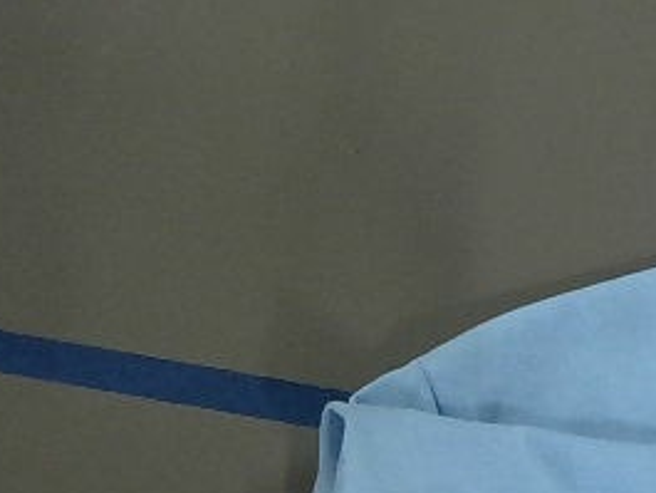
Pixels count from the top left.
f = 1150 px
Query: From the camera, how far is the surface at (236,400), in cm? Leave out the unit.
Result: 29
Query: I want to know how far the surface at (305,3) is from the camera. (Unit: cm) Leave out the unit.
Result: 31
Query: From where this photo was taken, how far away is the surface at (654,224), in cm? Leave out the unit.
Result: 29
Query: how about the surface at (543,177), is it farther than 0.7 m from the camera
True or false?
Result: False.
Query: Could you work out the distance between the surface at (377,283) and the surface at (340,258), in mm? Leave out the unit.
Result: 11
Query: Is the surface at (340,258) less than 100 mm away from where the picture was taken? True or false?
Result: False.
